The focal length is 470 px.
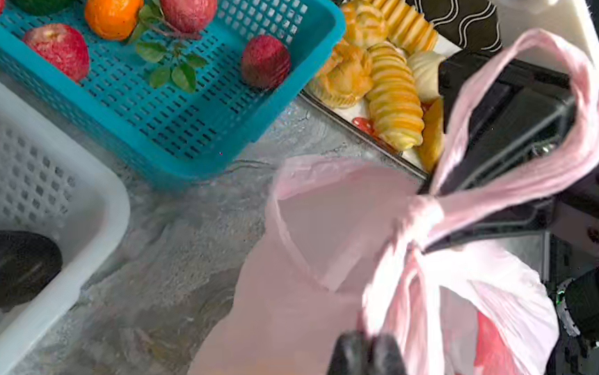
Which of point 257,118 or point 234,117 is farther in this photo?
point 234,117

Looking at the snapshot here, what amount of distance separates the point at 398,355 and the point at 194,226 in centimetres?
37.3

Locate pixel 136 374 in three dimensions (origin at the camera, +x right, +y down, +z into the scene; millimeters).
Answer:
(-113, 120, 390)

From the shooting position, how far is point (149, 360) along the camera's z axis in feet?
1.30

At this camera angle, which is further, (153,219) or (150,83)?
(150,83)

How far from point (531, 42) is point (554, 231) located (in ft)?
0.30

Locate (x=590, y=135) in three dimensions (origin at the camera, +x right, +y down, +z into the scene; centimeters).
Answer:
(10.0, -1.6, 14.7)

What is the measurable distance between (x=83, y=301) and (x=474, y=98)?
1.102ft

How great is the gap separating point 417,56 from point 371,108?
0.12 metres

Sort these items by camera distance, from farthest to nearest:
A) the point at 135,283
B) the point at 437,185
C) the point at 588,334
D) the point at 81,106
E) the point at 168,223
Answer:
the point at 588,334 → the point at 168,223 → the point at 135,283 → the point at 81,106 → the point at 437,185

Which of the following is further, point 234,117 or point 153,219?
point 234,117

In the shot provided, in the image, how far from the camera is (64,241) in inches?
14.56

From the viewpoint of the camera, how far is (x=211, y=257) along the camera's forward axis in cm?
44.3

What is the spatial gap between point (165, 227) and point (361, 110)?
0.849 feet

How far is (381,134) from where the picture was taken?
551 mm

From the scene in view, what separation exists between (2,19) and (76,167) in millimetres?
243

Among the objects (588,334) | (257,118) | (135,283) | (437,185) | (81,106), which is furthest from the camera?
(588,334)

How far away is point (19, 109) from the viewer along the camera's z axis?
333mm

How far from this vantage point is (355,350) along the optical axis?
97 mm

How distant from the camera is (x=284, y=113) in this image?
54.0cm

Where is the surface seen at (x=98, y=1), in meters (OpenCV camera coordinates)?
(-0.189, -0.168, 0.458)

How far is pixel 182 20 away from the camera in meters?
0.51

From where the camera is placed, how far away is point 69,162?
0.33 m
